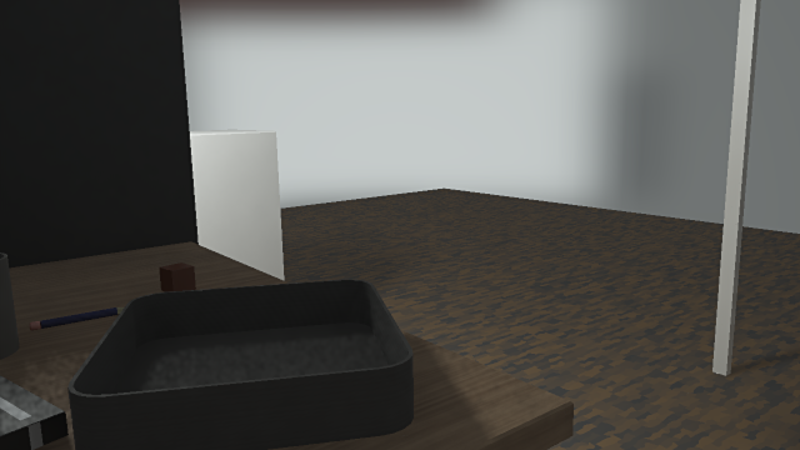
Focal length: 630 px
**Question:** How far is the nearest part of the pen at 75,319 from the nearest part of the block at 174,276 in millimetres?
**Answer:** 65

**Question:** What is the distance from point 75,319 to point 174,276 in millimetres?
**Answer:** 126

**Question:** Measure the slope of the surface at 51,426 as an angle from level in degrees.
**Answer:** 90

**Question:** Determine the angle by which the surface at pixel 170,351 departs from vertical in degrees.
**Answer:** 90

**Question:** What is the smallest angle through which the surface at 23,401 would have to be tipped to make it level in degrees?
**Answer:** 0

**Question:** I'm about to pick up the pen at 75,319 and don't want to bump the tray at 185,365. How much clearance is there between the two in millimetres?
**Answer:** 110

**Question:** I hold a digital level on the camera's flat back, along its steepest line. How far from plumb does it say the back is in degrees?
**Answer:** 10

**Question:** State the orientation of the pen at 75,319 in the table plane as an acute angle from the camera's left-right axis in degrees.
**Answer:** 34

